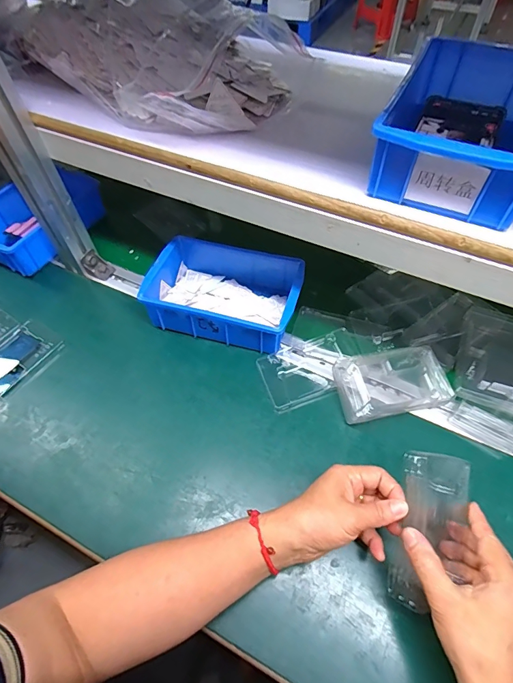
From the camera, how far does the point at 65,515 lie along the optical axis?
42.5 centimetres

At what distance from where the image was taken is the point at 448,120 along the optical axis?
389 millimetres

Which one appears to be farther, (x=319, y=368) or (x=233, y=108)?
(x=319, y=368)

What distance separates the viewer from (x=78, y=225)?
57.0 centimetres

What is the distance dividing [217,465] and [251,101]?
41.7 centimetres

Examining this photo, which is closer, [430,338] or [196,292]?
[430,338]

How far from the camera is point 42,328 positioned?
1.852 feet

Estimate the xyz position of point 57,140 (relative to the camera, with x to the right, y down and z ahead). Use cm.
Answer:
(-24.2, -24.5, 47.6)

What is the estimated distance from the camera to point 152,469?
0.45 m

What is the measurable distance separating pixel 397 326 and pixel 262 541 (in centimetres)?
35.1

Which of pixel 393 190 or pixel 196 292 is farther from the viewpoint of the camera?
pixel 196 292

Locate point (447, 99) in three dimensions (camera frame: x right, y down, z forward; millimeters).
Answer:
(201, -255, 412)

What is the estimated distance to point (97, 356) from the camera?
1.751 feet

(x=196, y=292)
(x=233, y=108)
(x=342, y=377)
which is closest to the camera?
(x=233, y=108)

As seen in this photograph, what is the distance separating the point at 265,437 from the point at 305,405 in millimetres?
64

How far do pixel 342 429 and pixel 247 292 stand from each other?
9.42 inches

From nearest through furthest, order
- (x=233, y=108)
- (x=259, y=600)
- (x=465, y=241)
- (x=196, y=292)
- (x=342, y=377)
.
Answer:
(x=465, y=241)
(x=259, y=600)
(x=233, y=108)
(x=342, y=377)
(x=196, y=292)

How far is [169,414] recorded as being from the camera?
48.1 centimetres

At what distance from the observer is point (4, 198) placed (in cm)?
64.7

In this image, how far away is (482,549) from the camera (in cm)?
33.5

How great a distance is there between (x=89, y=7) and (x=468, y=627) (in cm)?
69.8

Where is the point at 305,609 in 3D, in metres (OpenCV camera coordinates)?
(0.047, 0.255, 0.371)

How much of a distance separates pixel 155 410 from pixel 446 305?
0.41 m
